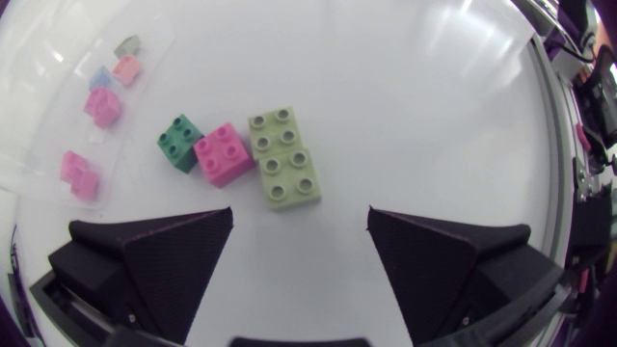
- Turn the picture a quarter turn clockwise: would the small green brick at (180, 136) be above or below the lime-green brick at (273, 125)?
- above
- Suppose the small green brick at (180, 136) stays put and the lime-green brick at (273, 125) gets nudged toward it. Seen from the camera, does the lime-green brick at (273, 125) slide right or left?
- left
